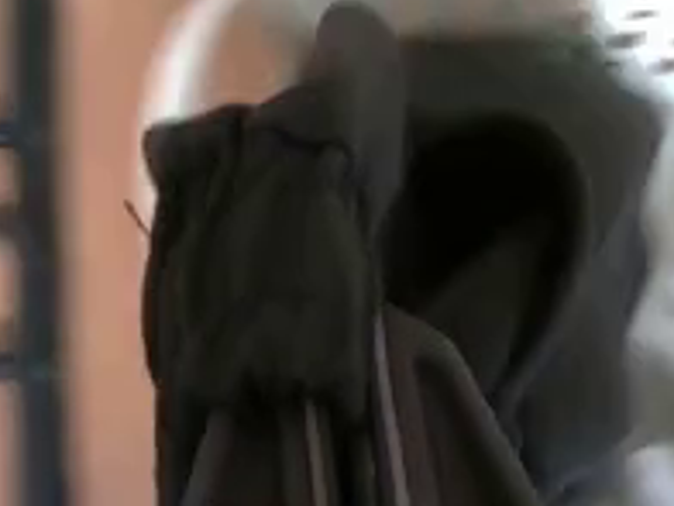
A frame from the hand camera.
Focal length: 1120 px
> Looking at this photo, what's the depth of pixel (122, 473)? Round it.
~30 inches.
> camera to pixel (98, 380) distance pls
Round it.
~30 inches.
> Looking at this photo, what's the depth of pixel (8, 166)? Round it.
~31 inches.
> What's the depth of pixel (8, 8) in this frame? Round it.
~33 inches.
> i need the depth for pixel (94, 39)
Round it.
~32 inches.
> I'd like to know the distance between pixel (8, 166) and pixel (94, 39). Round it.
~4 inches.
> Find the real distance, not the image one, between pixel (98, 380) and pixel (8, 8). Round it.
~11 inches.
